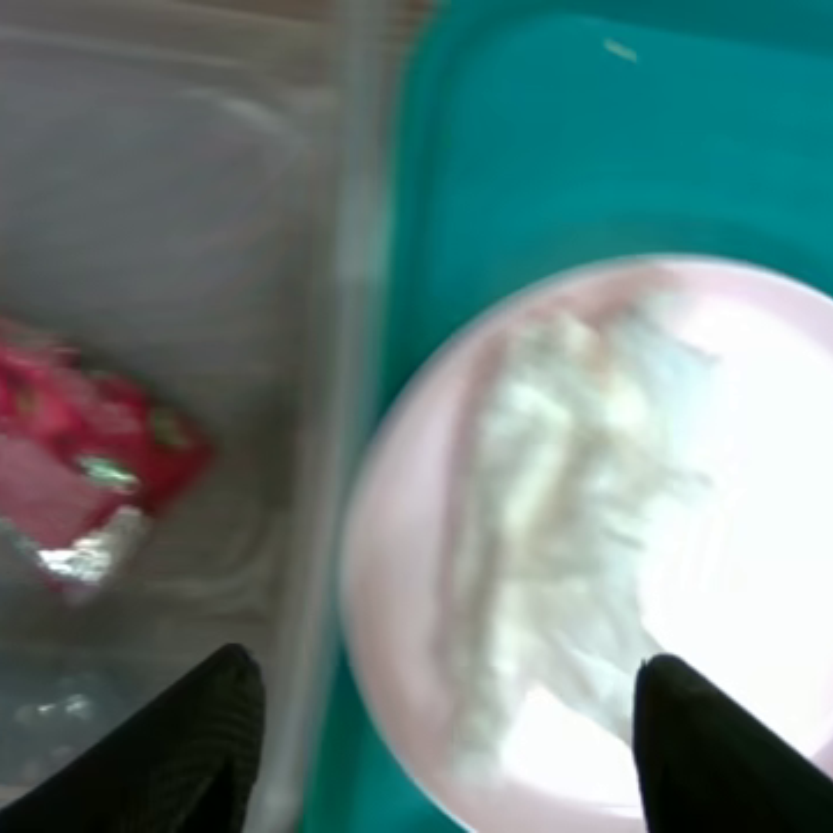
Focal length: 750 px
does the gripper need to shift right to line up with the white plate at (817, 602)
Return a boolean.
True
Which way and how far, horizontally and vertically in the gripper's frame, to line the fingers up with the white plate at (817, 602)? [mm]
117 millimeters right; 85 millimeters down.
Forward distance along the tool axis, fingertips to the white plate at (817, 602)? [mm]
118 millimeters.
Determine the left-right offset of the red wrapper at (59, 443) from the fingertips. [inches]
4.0 inches left.
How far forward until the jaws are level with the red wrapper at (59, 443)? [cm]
10.2 centimeters.
